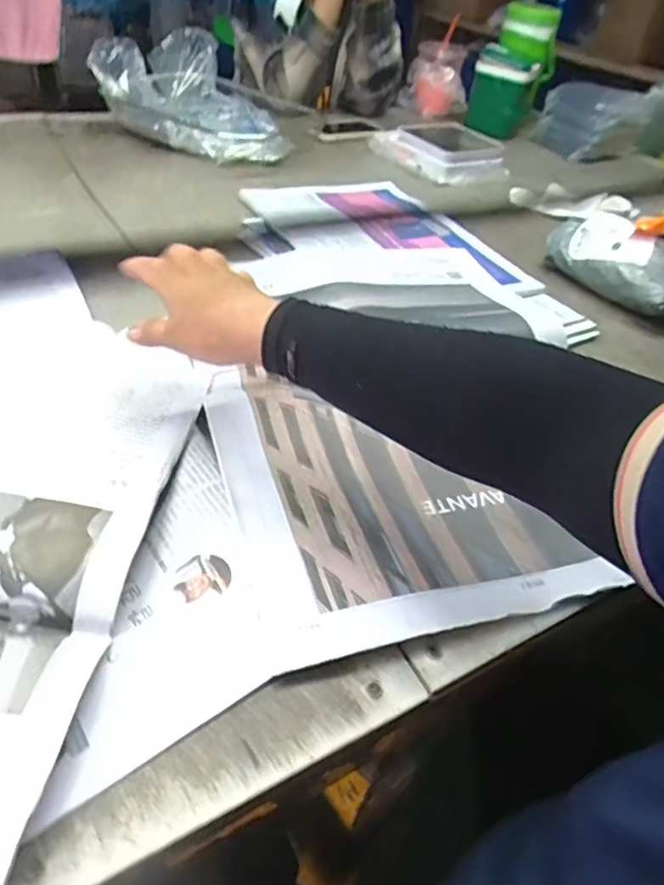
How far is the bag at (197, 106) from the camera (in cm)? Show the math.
Edge pixels: (95, 41), (291, 149)
Physical span ≈ 39.4 cm
Span in pixels = √((291 − 95)² + (149 − 41)²) = 224 px
Focal length ≈ 590 px
Depth = focal length × physical span / span in pixels = 590 × 39.4 / 224 = 103.8 cm
